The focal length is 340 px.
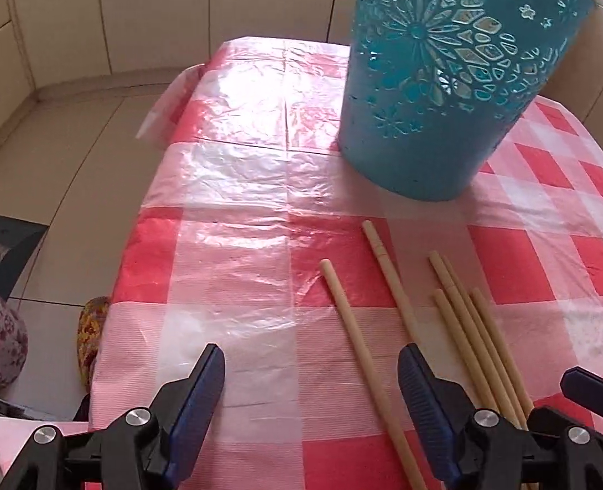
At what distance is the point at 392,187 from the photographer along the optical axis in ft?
0.654

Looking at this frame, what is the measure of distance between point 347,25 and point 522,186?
90.8 cm

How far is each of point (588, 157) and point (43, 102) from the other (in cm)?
160.6

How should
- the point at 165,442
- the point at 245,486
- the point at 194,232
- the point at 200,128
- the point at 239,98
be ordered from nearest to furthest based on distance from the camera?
the point at 165,442, the point at 245,486, the point at 194,232, the point at 200,128, the point at 239,98

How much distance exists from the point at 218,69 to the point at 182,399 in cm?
27.8

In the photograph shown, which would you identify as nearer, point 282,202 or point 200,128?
point 282,202

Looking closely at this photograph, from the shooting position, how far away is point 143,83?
1.022 metres

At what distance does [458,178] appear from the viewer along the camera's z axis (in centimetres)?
18.8

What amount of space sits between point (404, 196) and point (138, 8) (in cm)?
108.5

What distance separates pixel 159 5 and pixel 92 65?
1.108ft

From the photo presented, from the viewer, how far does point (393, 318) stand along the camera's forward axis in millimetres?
149

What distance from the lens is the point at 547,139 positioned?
0.294m

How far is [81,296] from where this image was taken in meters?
0.575

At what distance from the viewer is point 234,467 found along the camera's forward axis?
0.102 meters

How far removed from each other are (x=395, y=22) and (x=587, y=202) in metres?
0.262

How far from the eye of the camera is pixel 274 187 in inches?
7.48

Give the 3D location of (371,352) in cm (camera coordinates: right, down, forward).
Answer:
(3.0, 4.6, 13.8)

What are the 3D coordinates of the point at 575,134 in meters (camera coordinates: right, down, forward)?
(0.357, -0.153, 0.324)

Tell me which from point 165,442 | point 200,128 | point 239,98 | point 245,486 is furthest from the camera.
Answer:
point 239,98

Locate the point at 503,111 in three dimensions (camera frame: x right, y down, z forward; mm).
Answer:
(101, -69, 141)

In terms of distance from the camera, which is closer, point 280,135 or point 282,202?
point 282,202

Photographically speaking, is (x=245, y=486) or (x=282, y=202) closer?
(x=245, y=486)

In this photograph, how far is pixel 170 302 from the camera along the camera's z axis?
0.139 metres
